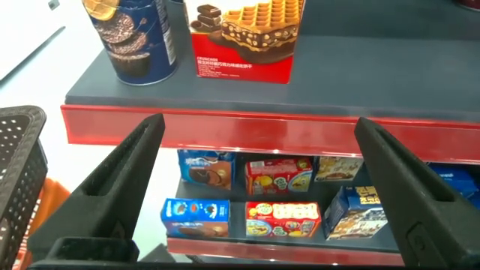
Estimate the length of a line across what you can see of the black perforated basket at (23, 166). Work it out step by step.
True size: about 15.7 cm
Edges: (23, 106), (23, 237)
Size in pixels = 237 - 106 = 131 px
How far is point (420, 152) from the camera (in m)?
0.229
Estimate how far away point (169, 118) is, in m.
0.224
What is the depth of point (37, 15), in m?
1.760
